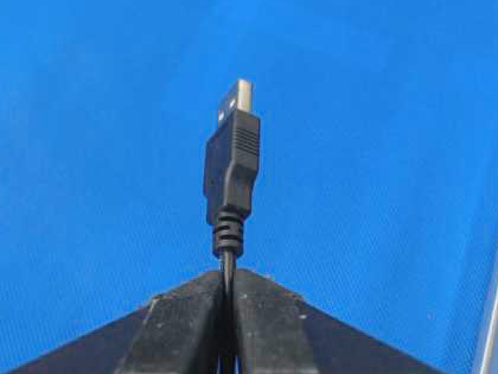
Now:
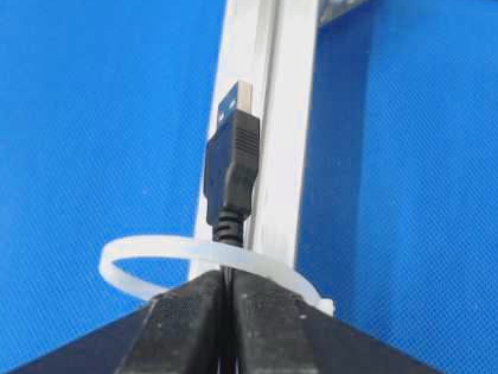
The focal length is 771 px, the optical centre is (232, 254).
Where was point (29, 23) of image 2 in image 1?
[342, 135]
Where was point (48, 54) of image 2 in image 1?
[357, 168]
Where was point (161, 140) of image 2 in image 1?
[455, 272]
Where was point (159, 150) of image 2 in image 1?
[452, 280]
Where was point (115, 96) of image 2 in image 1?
[416, 221]
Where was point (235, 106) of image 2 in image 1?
moved
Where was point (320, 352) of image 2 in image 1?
on the gripper
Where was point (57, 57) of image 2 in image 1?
[365, 173]
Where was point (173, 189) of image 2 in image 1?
[463, 321]
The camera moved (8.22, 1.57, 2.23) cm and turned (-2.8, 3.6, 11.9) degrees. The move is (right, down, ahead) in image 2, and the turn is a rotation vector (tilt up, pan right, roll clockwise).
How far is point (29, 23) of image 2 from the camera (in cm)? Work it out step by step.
Match in image 1: (342, 135)
Lens distortion: small
With the camera's turn undone = (342, 135) rotated by (2.8, -3.6, -11.9) degrees = (263, 82)
Parallax in x = 263 − 29 = 234 px
Pixels from centre = 263 − 232 = 31 px
Depth = (focal length × move right − pixels from centre × move ahead) / parallax = (771 × 8.22 − 31 × 2.23) / 234 = (6337.62 − 69.13) / 234 = 6268.49 / 234 = 26.8 cm
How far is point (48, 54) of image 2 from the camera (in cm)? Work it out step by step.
Match in image 1: (357, 168)
Lens distortion: small
With the camera's turn undone = (357, 168) rotated by (2.8, -3.6, -11.9) degrees = (285, 112)
Parallax in x = 285 − 48 = 237 px
Pixels from centre = 285 − 232 = 53 px
Depth = (focal length × move right − pixels from centre × move ahead) / parallax = (771 × 8.22 − 53 × 2.23) / 237 = (6337.62 − 118.19) / 237 = 6219.43 / 237 = 26.2 cm
